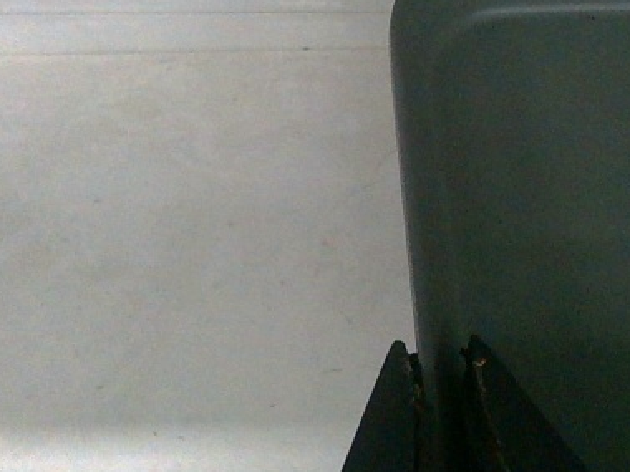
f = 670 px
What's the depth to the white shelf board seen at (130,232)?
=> 0.278 m
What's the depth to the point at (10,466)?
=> 0.216 m
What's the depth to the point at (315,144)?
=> 0.304 m
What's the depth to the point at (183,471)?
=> 0.210 m
